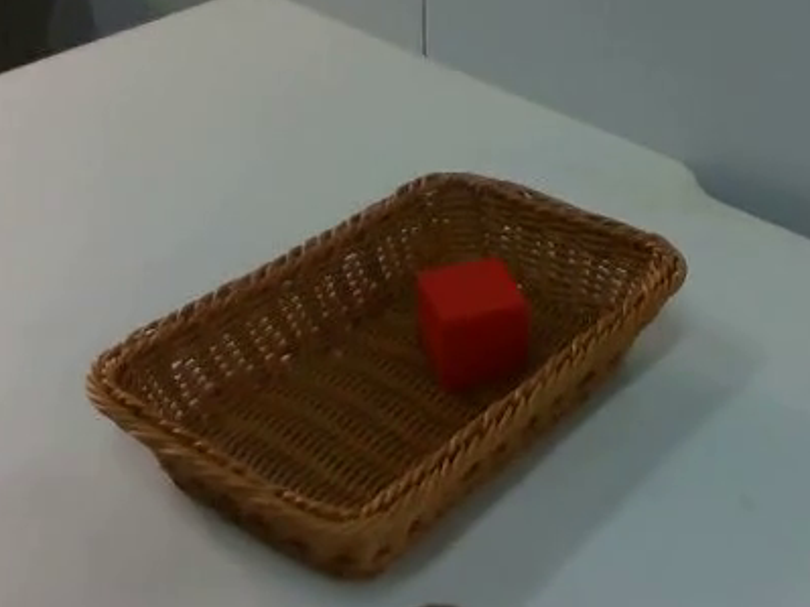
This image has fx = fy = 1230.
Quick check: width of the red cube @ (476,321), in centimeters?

Roughly 6.0 centimeters.

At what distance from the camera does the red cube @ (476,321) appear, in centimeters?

Roughly 64.0 centimeters.

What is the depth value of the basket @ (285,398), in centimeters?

Roughly 66.3 centimeters.

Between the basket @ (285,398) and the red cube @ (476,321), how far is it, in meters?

Roughly 0.113 meters.

